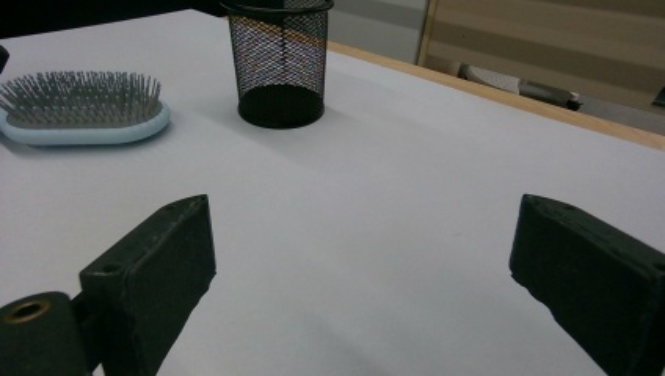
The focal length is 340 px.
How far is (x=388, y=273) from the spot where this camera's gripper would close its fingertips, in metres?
0.09

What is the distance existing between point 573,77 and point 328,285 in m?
1.38

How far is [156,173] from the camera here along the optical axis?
24.4 centimetres

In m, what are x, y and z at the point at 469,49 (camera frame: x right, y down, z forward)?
(0.545, -0.546, 1.339)

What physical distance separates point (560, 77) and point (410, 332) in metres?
1.38

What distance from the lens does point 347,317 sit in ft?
0.54

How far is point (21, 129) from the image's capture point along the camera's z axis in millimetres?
251

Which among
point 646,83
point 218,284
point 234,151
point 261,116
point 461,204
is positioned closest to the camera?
point 218,284

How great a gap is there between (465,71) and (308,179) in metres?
1.91

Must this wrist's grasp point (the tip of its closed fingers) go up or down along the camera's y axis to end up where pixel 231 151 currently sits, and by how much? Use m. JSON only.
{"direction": "up", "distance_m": 0.035}

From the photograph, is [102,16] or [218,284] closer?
[218,284]

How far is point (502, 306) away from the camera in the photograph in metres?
0.17

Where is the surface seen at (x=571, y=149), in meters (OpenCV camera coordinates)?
(0.213, -0.034, 0.300)

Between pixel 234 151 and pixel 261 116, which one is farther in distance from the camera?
pixel 261 116

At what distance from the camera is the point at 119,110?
0.27 meters

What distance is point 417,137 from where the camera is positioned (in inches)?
11.95

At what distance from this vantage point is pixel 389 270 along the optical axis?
7.40 inches

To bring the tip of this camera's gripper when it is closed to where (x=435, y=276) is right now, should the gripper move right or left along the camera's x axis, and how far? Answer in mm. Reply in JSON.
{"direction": "right", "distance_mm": 48}

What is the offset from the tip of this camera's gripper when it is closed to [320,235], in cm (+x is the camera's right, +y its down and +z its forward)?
(-1.5, 2.3, 9.3)

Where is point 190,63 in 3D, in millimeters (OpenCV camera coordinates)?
(-171, -151, 413)

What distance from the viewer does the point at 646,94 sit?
108.5 cm

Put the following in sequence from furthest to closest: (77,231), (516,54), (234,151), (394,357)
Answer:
(516,54) > (234,151) > (77,231) > (394,357)

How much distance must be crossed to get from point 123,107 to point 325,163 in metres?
0.17

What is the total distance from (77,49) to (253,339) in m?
0.47

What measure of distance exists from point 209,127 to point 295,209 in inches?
5.13

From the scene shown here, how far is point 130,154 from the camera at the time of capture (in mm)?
259
